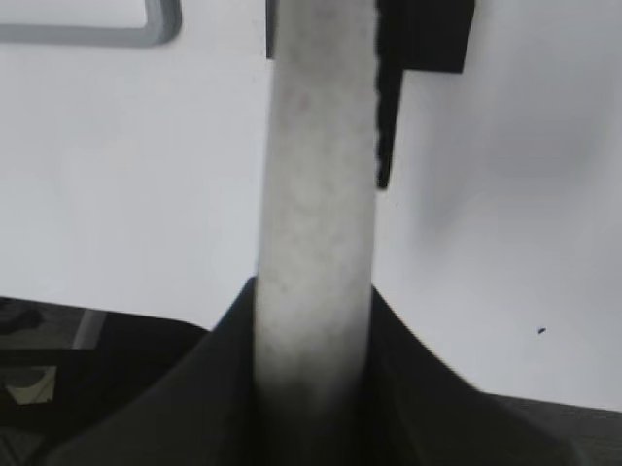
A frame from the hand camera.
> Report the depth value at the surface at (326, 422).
3.2 inches
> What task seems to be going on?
The task isn't clear, but the gripper seems to be working over a white surface.
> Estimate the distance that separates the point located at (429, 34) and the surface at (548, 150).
2.8 inches
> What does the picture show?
A blurry, long grey object stands close to the camera over a white surface, with black parts behind it and a dark area along the bottom.
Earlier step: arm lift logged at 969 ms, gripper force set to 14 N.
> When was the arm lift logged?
At 969 ms.
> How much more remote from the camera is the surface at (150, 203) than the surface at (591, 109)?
2.1 inches
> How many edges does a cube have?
A cube has 12 edges.
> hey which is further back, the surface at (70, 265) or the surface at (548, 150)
The surface at (70, 265)
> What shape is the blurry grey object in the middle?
It is long and narrow, like a strip or bar.
